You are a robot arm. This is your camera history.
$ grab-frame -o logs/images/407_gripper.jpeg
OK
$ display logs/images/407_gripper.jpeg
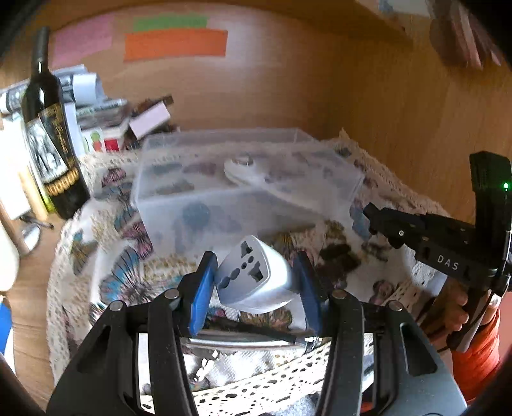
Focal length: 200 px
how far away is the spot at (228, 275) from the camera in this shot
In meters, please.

0.10m

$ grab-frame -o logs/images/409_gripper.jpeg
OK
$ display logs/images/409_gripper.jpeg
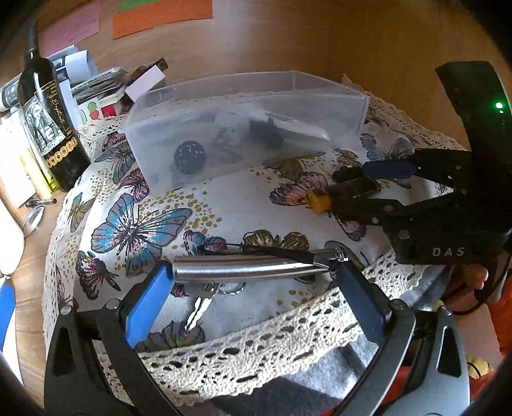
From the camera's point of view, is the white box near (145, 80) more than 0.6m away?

No

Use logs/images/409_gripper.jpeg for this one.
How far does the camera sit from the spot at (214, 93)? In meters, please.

0.26m

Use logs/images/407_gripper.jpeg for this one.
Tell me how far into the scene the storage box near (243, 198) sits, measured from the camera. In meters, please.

0.17m

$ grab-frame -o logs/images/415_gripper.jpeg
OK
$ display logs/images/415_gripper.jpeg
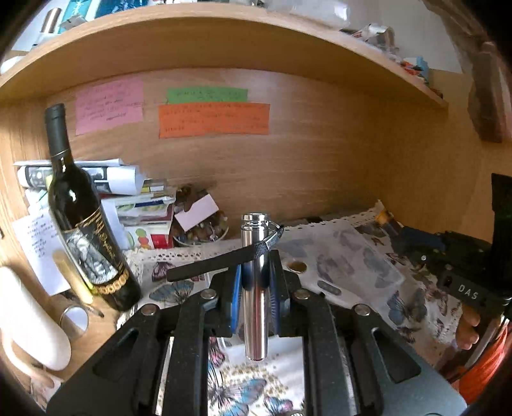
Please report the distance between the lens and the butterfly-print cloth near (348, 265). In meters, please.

0.33m

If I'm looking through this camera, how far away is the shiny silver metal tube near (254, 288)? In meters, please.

0.10m

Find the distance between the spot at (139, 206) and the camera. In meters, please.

0.24m

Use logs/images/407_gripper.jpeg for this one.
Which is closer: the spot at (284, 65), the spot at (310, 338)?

The spot at (310, 338)

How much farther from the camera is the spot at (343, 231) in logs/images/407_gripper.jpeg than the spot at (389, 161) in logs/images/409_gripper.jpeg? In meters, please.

0.09m

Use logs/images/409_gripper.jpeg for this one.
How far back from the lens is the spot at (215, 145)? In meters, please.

0.16m

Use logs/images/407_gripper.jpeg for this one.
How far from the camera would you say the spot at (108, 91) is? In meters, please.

0.25m

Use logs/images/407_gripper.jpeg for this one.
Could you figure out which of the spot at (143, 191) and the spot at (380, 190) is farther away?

The spot at (380, 190)

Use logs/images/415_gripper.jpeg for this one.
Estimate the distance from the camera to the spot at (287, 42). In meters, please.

0.14m

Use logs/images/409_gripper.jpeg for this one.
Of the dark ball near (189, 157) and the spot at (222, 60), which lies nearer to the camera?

The dark ball near (189, 157)

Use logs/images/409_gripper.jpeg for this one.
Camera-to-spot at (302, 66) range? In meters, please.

0.40m

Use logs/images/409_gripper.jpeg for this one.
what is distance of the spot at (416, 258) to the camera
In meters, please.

0.08m

